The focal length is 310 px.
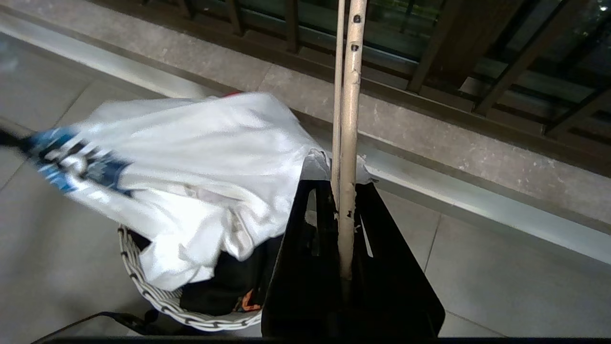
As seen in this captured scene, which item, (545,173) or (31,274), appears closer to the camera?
(545,173)

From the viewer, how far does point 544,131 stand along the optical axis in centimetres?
54.9

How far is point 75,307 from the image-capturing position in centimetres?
79.3

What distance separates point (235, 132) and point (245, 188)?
94 millimetres

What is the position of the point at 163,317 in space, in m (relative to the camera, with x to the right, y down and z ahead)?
(-0.297, 0.299, 0.636)

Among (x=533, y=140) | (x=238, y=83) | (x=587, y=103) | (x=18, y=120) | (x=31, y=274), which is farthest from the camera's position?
(x=18, y=120)

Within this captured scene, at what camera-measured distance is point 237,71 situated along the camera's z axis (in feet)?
2.277

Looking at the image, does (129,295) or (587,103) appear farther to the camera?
(129,295)

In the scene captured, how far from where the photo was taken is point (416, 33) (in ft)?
1.829

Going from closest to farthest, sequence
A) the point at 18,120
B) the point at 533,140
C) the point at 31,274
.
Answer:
the point at 533,140 < the point at 31,274 < the point at 18,120

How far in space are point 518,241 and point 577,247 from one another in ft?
0.379

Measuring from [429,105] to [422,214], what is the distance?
0.352m

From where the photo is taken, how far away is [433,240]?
2.684 ft

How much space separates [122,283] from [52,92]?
2.319ft

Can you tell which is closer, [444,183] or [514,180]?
[514,180]

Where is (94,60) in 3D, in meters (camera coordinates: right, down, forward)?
(-0.652, -0.339, 0.943)

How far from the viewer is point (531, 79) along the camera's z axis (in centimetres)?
52.2

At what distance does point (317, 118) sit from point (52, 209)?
0.821m

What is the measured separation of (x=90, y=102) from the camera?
101.6 centimetres

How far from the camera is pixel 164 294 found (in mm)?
482

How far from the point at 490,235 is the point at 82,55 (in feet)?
4.231

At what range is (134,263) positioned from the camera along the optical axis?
1.652 feet

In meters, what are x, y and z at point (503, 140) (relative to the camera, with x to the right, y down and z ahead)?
(0.377, -0.061, 0.595)
